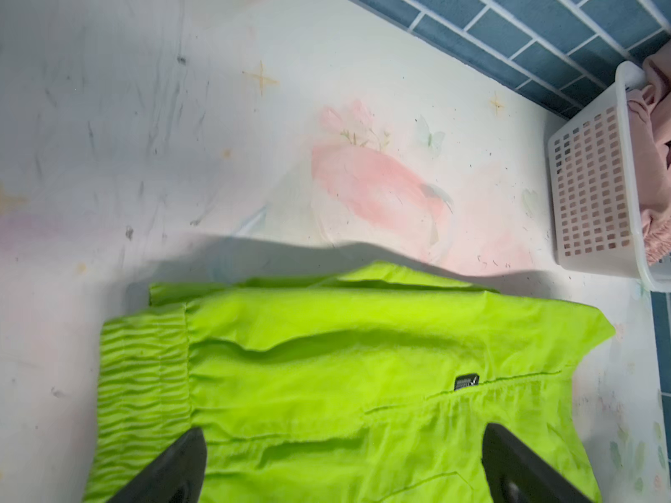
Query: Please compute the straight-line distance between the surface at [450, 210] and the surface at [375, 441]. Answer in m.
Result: 0.248 m
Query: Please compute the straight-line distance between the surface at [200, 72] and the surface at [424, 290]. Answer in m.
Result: 0.258 m
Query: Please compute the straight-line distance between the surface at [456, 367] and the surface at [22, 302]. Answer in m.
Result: 0.335 m
